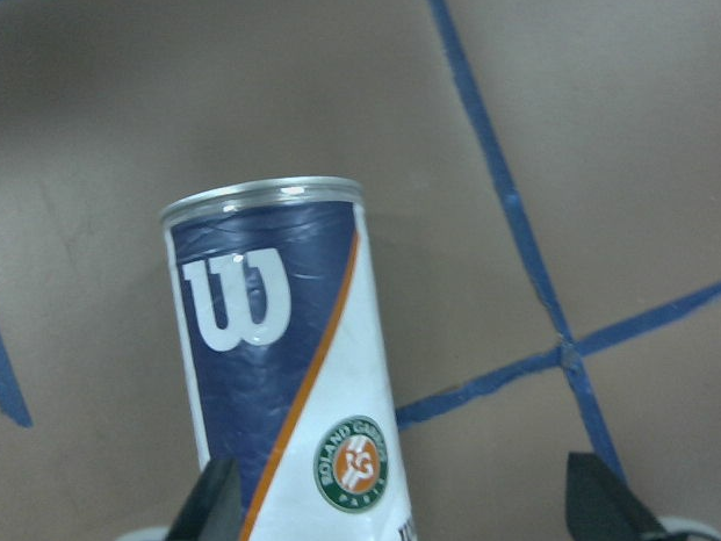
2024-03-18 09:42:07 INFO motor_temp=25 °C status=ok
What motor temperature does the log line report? The log line reports a motor temperature of 25 °C.
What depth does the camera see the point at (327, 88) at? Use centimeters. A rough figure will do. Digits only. 25
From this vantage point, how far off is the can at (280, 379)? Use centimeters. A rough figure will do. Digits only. 17
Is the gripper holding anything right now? No, the gripper's jaws are open and it doesn't appear to be holding anything.
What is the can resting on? The can is on a brownish-grey surface marked with blue lines.
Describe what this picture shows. A blue and white Wilson can with an orange stripe and a round Roland Garros logo is on a brownish-grey surface with blue lines, with dark gripper tips at the bottom edge.
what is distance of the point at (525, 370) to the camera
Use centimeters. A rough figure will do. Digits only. 25
